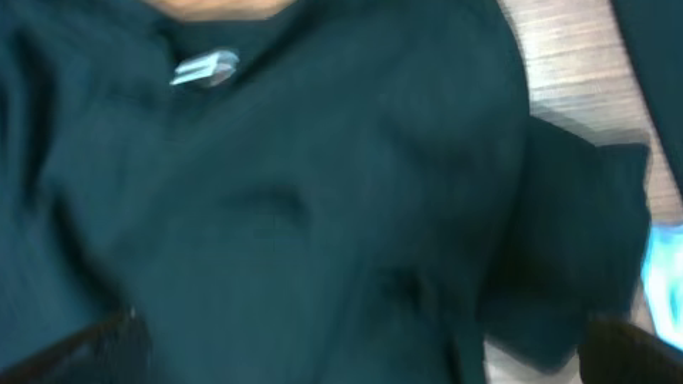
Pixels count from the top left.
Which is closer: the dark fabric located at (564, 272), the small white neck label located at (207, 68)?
The dark fabric
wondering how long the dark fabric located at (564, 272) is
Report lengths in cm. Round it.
12 cm
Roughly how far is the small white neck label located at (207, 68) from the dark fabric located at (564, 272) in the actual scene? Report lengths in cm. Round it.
24 cm
